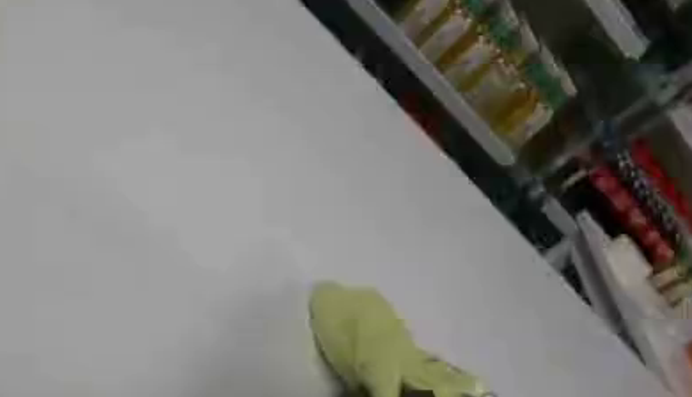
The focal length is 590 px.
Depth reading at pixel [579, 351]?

roughly 558 millimeters

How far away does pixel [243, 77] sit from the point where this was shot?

roughly 374 millimeters

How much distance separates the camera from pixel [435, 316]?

roughly 362 millimeters

